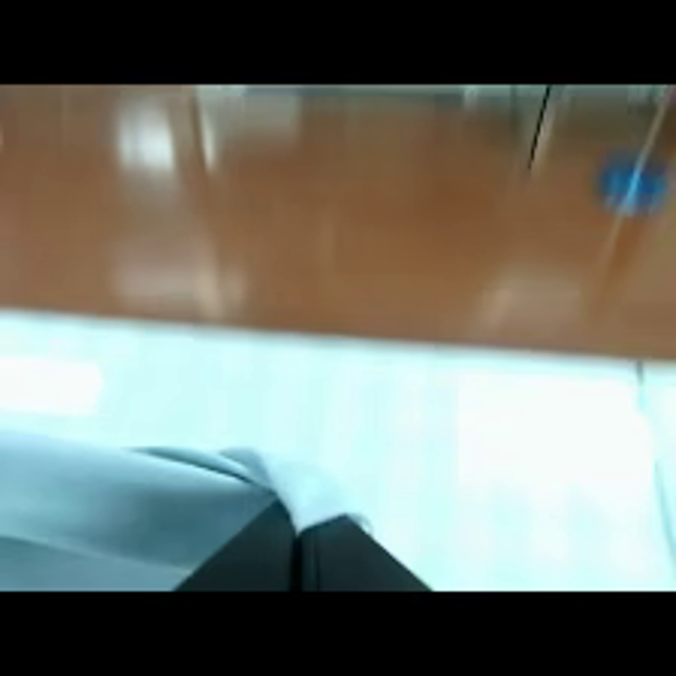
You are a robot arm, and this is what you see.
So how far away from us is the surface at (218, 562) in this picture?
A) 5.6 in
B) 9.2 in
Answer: A) 5.6 in
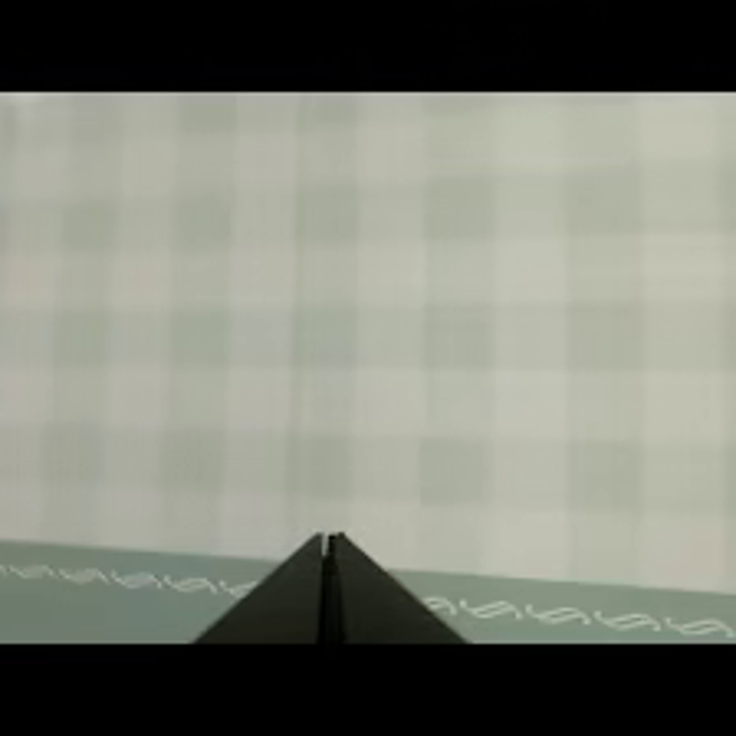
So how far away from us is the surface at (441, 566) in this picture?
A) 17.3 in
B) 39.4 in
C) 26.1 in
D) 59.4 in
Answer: A) 17.3 in
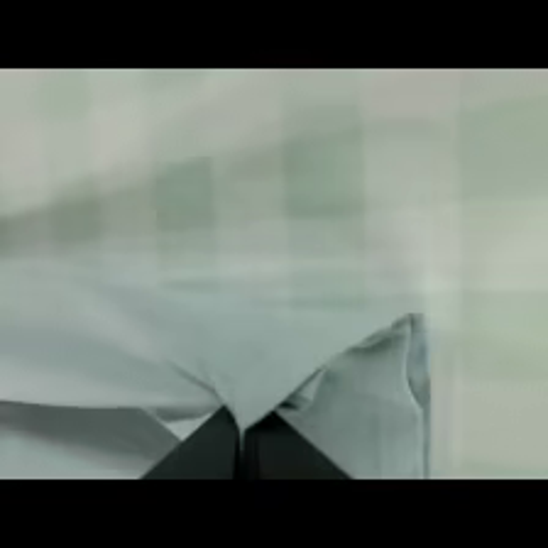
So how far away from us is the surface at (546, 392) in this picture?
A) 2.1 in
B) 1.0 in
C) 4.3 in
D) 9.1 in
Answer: D) 9.1 in
